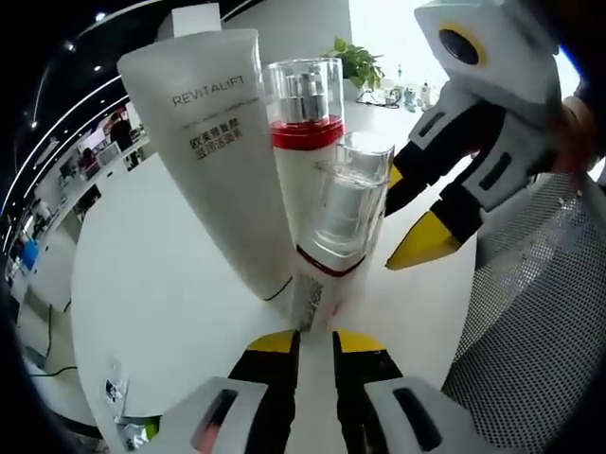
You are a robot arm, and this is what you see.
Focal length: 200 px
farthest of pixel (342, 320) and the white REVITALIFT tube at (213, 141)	Pixel (342, 320).
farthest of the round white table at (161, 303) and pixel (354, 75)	Pixel (354, 75).
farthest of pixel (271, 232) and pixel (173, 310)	Pixel (173, 310).
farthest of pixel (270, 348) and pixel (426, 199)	Pixel (426, 199).
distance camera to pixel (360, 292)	166mm.
